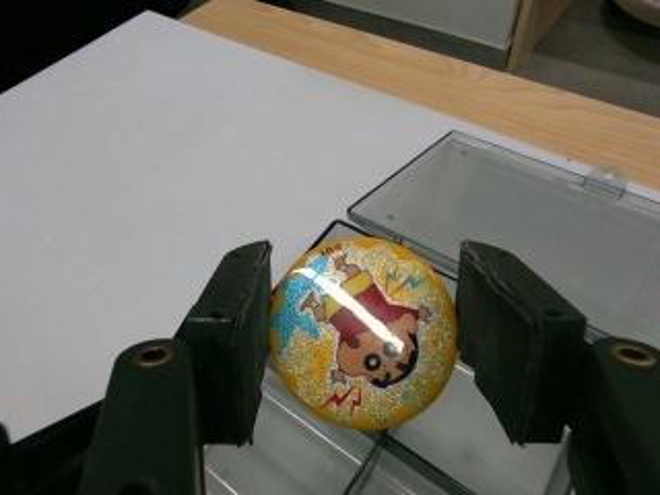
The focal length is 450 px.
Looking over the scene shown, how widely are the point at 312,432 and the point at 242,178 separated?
0.162 m

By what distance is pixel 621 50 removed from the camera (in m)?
1.375

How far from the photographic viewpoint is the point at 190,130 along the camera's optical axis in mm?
316

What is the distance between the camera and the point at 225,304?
0.241 feet

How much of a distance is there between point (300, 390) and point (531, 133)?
29.6 centimetres

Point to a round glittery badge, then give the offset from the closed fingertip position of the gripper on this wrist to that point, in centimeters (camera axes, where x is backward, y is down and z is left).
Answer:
(364, 333), offset (2.6, 1.0, 0.2)

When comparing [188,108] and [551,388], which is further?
[188,108]

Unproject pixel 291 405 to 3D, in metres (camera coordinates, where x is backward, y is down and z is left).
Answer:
(-0.191, 0.067, 0.016)

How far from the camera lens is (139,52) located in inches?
15.15

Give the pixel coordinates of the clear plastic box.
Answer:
(425, 454)

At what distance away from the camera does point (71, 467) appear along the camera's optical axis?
0.060 metres

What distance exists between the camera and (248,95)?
1.100ft

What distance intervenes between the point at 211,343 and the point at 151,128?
11.50 inches

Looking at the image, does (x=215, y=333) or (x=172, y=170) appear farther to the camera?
(x=172, y=170)

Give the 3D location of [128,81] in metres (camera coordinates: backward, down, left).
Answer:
(-0.360, -0.134, 0.163)

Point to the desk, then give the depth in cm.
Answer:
[469,87], 35.2 cm

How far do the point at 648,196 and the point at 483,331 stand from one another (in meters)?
0.227

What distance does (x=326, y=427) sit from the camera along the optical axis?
18.5cm

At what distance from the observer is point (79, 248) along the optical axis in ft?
0.846

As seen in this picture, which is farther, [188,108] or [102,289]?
[188,108]
